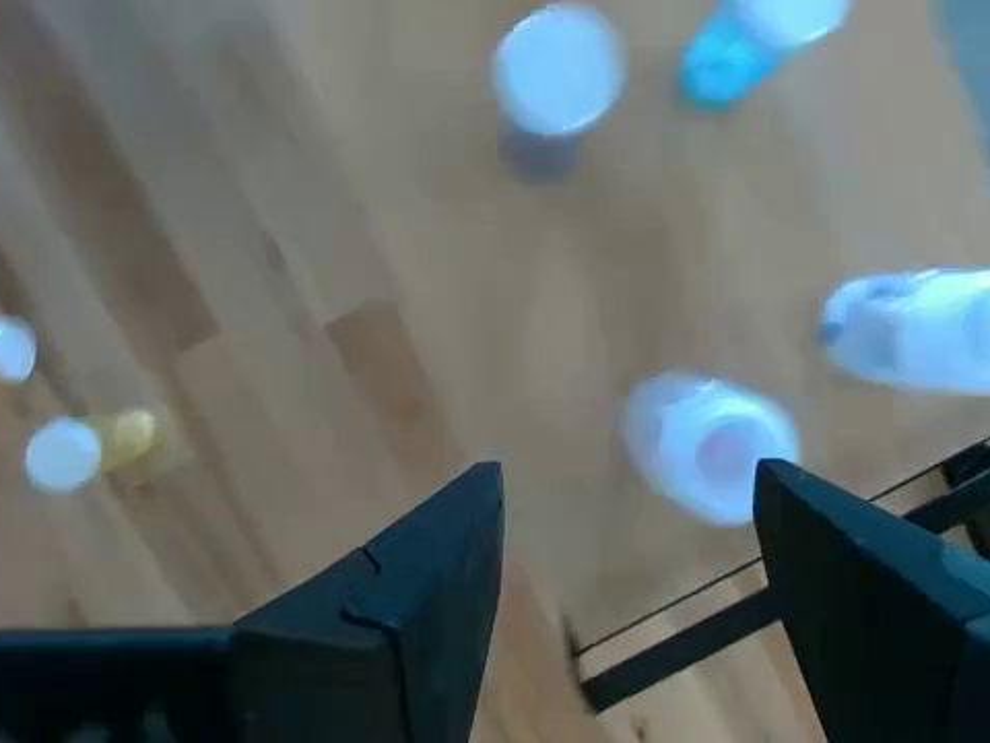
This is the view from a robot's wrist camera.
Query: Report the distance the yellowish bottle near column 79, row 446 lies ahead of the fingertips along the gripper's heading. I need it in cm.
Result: 15.1 centimetres
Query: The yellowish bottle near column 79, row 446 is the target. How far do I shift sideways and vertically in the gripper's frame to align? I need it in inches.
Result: 8.6 inches left, then 2.8 inches down
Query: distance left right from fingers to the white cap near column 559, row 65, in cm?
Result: 1.4 centimetres left
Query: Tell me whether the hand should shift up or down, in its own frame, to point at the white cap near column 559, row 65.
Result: up
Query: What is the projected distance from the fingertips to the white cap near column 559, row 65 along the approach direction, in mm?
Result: 65 millimetres
